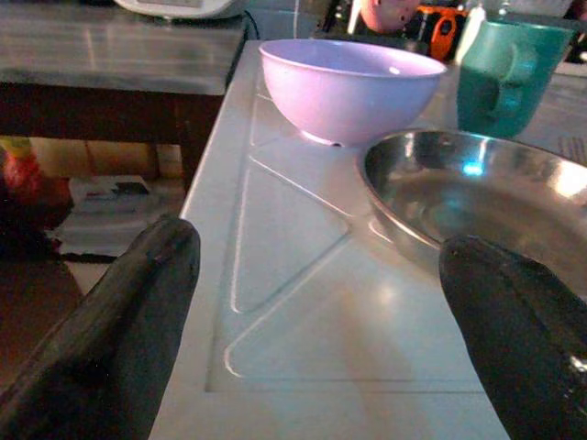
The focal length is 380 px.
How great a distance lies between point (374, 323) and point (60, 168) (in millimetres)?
1011

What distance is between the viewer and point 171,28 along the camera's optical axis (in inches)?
26.62

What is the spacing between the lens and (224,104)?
353mm

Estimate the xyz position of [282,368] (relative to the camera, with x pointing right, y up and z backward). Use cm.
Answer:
(-0.4, -5.0, -12.6)

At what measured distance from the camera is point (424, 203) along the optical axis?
221mm

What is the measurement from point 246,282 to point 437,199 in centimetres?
13.3

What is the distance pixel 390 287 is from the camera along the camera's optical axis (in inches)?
6.43

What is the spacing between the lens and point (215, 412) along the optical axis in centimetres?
11.2

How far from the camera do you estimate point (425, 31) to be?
2.035 feet

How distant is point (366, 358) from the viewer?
0.434ft

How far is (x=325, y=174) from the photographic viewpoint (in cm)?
24.6

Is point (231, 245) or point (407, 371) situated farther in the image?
point (231, 245)

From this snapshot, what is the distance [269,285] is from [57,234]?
898mm

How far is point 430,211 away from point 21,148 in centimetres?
106.8

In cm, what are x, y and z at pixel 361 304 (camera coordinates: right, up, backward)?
(2.7, -3.4, -15.4)

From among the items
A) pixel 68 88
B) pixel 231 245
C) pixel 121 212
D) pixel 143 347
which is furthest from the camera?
pixel 121 212

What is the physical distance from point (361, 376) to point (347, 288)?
0.041m

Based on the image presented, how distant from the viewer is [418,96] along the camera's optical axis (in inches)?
9.63

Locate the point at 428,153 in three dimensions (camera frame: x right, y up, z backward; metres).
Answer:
(0.087, 0.044, -0.244)

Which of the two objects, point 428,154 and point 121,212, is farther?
point 121,212

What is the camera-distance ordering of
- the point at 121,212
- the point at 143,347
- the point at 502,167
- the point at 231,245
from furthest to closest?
1. the point at 121,212
2. the point at 502,167
3. the point at 231,245
4. the point at 143,347

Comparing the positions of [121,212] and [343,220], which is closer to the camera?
[343,220]

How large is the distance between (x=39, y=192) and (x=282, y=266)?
109.5cm
